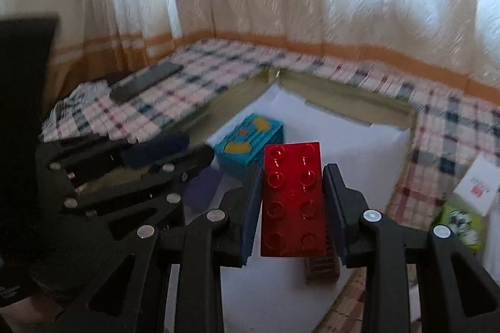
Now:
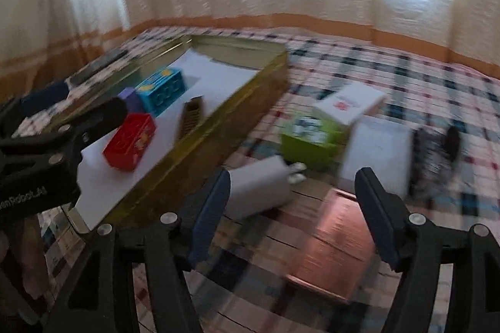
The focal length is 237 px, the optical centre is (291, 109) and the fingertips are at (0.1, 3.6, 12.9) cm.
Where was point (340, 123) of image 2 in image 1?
[480, 214]
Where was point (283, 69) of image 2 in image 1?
[412, 137]
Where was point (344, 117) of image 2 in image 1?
[482, 206]
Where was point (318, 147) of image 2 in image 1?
[471, 249]
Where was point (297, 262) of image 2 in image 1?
out of view
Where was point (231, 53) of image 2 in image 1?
[334, 99]
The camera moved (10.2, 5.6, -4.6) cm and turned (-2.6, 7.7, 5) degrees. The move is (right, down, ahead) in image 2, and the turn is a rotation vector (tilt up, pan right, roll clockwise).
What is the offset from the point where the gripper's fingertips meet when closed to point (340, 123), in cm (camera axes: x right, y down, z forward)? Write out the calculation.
In image 1: (480, 214)
Lens distortion: too large to triangulate
Depth by eye ≈ 20.4 cm
Right of the camera = (x − centre x) × depth ÷ focal length = (340 − 291) × 20.4 ÷ 237 = 4.2 cm
Down from the camera = (y − centre y) × depth ÷ focal length = (123 − 109) × 20.4 ÷ 237 = 1.2 cm
From the fingertips = (right, down, depth) − fingertips = (4.2, 1.2, 20.4) − (0.1, 3.6, 12.9) = (4.1, -2.4, 7.5) cm
Is that point where the fingertips would close? no
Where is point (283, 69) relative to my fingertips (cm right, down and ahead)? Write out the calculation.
In image 1: (412, 137)
Lens distortion: too large to triangulate
Depth by eye ≈ 27.5 cm
Right of the camera = (x − centre x) × depth ÷ focal length = (283 − 291) × 27.5 ÷ 237 = -0.9 cm
Down from the camera = (y − centre y) × depth ÷ focal length = (69 − 109) × 27.5 ÷ 237 = -4.6 cm
From the fingertips = (right, down, depth) − fingertips = (-0.9, -4.6, 27.5) − (0.1, 3.6, 12.9) = (-1.0, -8.2, 14.6) cm
Is that point where the fingertips would close? no
